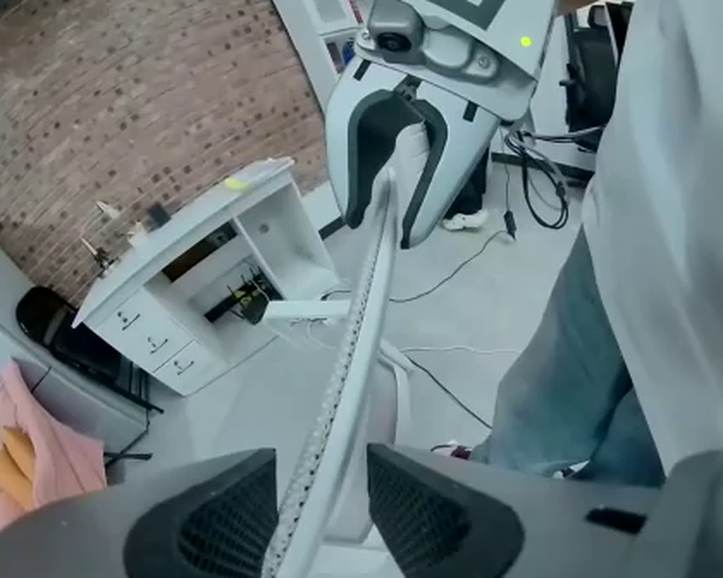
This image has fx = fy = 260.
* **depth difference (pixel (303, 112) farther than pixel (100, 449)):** 86 centimeters
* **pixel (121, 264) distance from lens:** 99 centimeters
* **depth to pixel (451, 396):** 90 centimeters
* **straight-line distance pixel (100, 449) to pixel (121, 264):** 93 centimeters
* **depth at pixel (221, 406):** 111 centimeters
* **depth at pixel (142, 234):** 106 centimeters
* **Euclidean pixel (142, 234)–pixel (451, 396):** 163 centimeters
